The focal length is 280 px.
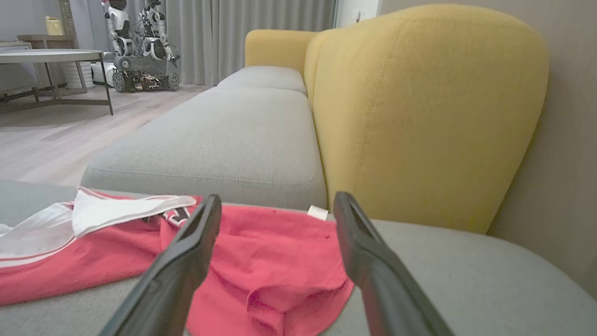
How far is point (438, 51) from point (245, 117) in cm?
58.0

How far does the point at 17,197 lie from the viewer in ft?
1.258

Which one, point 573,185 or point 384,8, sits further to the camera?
point 384,8

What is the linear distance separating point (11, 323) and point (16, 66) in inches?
114.34

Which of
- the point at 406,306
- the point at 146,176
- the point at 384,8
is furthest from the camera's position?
the point at 384,8

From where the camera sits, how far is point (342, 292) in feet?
0.904

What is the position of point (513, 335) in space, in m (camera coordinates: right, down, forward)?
(0.199, 0.155, 0.262)

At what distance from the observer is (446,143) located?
48.6 centimetres

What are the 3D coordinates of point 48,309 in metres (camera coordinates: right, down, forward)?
(-0.218, 0.124, 0.218)

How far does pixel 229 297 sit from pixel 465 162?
17.55 inches

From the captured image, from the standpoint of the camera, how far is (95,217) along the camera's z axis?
0.920 feet

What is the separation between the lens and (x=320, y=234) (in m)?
0.343

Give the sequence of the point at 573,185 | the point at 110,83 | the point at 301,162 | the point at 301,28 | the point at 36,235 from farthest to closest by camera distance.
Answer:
the point at 301,28 → the point at 110,83 → the point at 301,162 → the point at 573,185 → the point at 36,235

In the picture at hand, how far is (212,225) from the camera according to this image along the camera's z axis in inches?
3.68

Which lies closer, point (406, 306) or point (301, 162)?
point (406, 306)

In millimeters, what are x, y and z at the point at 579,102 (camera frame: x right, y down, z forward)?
(420, -97, 442)

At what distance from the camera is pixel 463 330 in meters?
0.260

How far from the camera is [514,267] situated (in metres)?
0.368

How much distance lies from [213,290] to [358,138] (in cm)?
36.5

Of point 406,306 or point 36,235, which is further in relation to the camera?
point 36,235

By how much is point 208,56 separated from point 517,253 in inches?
145.57

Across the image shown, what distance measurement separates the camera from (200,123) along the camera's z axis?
2.593 feet

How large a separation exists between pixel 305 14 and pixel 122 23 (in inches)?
81.32
